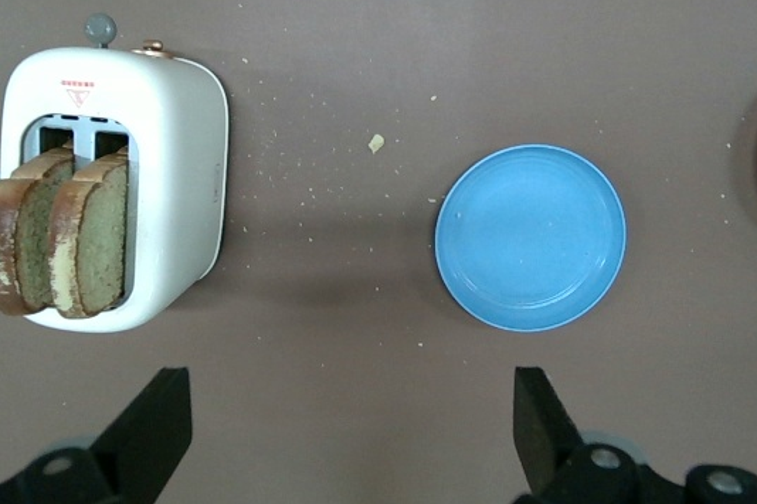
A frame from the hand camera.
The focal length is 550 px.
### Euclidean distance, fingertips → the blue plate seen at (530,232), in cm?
44.7 centimeters

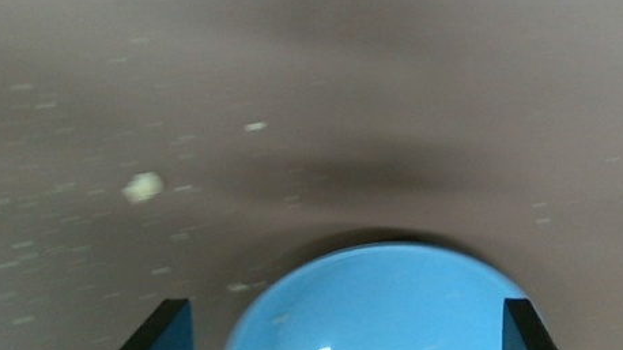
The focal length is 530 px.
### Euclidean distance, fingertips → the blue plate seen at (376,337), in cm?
19.0 centimeters

